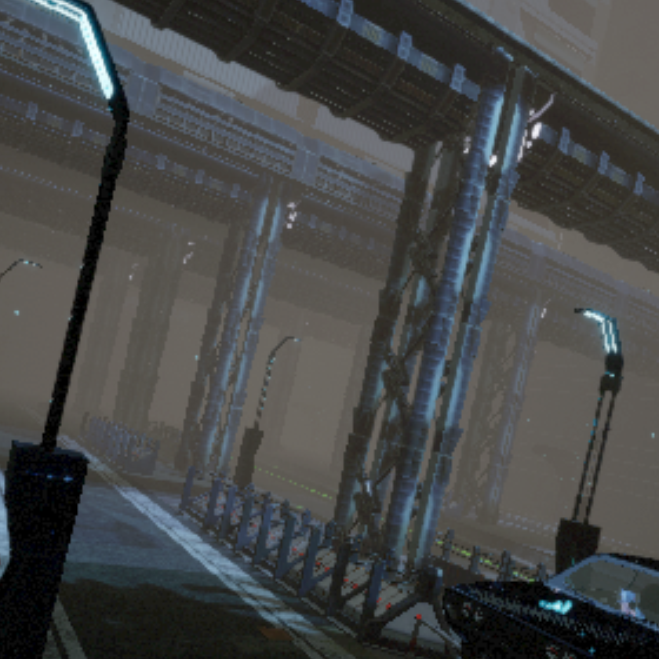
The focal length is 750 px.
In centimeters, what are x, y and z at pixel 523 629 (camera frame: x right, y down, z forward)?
(175, 271, 628)

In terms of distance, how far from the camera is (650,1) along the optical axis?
72.9 meters

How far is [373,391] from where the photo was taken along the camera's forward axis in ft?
61.7

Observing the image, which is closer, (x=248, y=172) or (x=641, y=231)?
(x=641, y=231)

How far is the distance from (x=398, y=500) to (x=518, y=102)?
30.8 ft

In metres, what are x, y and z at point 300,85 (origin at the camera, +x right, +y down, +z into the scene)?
(-0.38, -5.01, 17.52)

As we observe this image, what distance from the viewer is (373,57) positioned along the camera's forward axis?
53.9 ft

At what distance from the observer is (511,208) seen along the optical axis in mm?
67410

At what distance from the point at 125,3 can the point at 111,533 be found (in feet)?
34.0

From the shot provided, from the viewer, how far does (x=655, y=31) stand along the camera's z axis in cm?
7314

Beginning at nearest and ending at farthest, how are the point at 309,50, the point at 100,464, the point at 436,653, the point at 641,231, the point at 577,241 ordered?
1. the point at 436,653
2. the point at 309,50
3. the point at 641,231
4. the point at 100,464
5. the point at 577,241

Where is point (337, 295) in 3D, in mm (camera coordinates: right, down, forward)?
(977, -1821, 49169)

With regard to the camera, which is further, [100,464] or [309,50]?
[100,464]

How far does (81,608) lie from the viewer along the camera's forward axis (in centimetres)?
1056

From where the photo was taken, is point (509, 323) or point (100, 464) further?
point (509, 323)

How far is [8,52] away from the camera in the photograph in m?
27.5

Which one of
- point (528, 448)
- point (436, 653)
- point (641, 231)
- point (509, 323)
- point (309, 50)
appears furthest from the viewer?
point (528, 448)

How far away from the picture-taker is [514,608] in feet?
22.1

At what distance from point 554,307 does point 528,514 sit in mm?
20416

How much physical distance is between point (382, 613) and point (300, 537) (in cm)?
451

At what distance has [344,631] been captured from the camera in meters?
11.4

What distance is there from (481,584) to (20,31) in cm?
2551

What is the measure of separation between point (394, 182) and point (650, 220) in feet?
48.8
